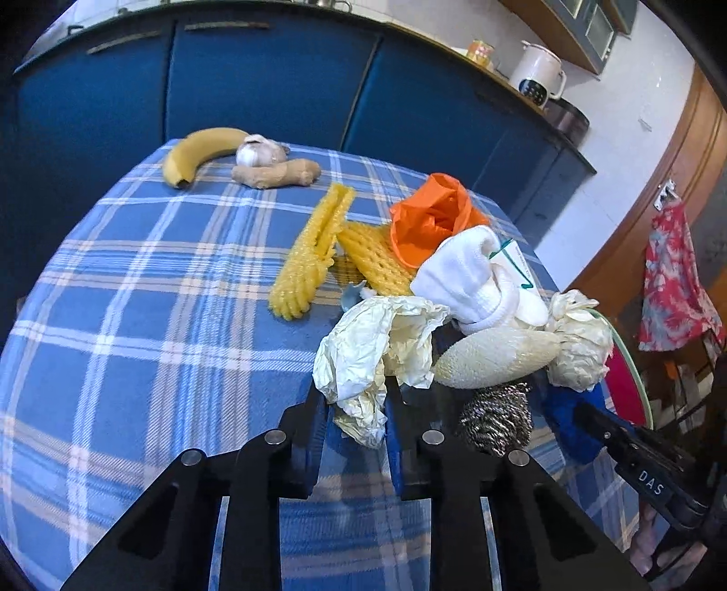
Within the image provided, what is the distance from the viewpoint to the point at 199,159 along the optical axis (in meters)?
0.23

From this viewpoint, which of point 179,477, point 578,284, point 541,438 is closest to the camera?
point 179,477

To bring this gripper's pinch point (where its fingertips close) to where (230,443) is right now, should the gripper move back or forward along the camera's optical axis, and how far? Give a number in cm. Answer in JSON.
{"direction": "back", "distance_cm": 2.3}

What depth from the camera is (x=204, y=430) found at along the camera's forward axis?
0.11 m

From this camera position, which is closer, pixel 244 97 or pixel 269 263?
pixel 269 263

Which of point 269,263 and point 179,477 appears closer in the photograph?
point 179,477

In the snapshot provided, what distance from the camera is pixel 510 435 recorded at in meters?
0.12

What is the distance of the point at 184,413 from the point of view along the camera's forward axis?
10.8cm

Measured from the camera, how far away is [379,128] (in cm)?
52.9

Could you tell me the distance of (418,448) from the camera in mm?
72

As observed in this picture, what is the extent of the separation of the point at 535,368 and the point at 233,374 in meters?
0.15

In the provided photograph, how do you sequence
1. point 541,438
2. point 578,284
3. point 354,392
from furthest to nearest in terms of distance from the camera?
point 578,284, point 541,438, point 354,392

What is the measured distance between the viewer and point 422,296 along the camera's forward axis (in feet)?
0.48

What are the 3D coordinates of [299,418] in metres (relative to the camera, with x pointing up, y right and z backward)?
(-0.035, -0.019, -0.085)

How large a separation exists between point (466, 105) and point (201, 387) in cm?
76.7

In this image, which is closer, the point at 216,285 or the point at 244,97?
the point at 216,285

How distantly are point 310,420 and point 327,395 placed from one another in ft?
0.06

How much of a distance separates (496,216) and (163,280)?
43.9 cm

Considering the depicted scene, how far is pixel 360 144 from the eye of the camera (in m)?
0.55

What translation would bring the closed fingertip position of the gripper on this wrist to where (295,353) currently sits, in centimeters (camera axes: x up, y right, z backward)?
(1.2, -3.3, -1.7)

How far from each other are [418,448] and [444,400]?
0.297 feet

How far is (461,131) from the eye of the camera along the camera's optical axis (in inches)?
23.14

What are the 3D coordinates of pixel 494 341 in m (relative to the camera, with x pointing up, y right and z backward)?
(-0.013, 0.057, -0.105)

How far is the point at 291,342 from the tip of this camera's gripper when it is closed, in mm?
45

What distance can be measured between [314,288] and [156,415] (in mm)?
103

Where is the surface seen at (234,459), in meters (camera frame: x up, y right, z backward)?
(-0.043, -0.036, -0.068)

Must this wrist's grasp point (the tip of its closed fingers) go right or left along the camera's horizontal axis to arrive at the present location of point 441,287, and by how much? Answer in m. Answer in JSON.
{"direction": "right", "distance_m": 0.042}
